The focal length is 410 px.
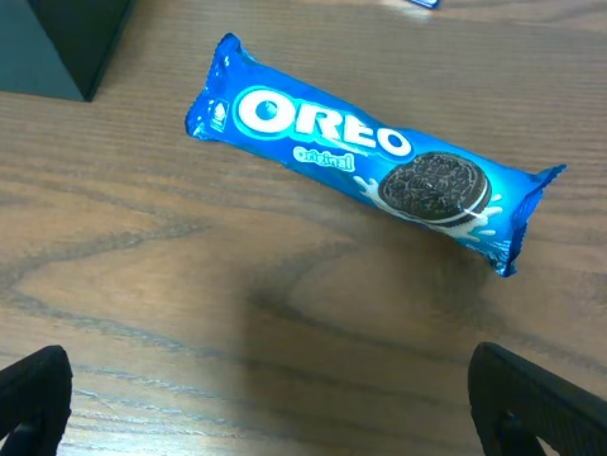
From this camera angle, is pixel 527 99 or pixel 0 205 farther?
pixel 527 99

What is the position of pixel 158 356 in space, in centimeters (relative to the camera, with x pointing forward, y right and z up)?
(19.0, -6.9, -6.1)

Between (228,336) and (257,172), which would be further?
(257,172)

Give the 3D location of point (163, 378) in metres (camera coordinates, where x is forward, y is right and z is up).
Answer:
(0.186, -0.065, -0.070)

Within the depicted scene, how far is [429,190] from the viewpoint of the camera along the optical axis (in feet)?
0.635

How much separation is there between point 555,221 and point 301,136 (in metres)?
0.149

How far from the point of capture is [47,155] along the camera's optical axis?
22.5cm

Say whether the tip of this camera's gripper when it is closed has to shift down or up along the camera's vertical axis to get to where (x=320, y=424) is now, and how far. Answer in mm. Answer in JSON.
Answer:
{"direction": "down", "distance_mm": 54}

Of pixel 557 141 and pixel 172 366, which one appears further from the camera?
pixel 557 141

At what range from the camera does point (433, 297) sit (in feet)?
0.702

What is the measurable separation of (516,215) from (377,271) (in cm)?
6.8

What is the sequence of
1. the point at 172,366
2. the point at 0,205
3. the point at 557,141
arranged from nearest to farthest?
the point at 172,366, the point at 0,205, the point at 557,141

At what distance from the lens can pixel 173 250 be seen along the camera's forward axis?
210 millimetres

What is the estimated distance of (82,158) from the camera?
22.6 centimetres

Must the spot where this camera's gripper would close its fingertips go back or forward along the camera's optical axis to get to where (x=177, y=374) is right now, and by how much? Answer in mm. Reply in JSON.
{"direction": "forward", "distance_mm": 93}

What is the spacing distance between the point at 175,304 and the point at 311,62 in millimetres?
176

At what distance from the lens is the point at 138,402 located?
0.181m

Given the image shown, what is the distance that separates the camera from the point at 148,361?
7.40 inches

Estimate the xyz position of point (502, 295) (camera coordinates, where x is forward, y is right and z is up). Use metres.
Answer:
(0.218, 0.100, -0.034)

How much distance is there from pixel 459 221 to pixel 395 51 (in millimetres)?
141

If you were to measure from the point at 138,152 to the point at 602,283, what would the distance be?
0.259 meters

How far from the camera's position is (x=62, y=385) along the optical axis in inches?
3.54

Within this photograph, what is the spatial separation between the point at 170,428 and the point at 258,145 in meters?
0.142

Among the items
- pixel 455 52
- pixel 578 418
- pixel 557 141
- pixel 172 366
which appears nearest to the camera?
pixel 578 418

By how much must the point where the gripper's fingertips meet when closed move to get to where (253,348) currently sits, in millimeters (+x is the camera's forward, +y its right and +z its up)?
(101, -15, -23)

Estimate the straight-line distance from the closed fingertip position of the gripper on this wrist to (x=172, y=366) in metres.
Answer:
0.112

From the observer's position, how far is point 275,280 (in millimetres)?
210
